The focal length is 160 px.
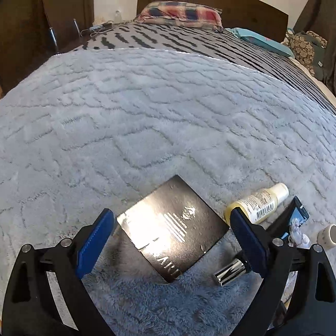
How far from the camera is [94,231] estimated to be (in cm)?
8.3

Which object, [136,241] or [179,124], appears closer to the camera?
[136,241]

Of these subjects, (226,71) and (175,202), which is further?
(226,71)

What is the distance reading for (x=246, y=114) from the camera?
237mm

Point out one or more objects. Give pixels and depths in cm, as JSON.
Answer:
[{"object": "flat black box", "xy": [170, 230], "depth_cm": 11.9}]

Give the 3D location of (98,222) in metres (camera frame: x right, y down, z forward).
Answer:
(-0.045, 0.035, 0.091)

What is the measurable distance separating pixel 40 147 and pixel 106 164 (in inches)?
4.57

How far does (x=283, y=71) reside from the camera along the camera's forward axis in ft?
1.714

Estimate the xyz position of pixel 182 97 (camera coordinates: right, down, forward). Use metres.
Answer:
(0.023, -0.119, 0.247)

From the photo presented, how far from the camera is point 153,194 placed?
135 millimetres

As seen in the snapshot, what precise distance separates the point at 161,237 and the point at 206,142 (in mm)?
130

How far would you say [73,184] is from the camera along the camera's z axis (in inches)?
5.92

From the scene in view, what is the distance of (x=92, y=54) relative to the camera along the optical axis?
35.8 centimetres

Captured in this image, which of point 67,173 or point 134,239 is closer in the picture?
point 134,239

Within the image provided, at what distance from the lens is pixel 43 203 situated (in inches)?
5.25

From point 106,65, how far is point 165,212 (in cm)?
36.4

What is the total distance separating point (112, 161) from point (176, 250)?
0.374 feet

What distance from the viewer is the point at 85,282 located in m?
0.102
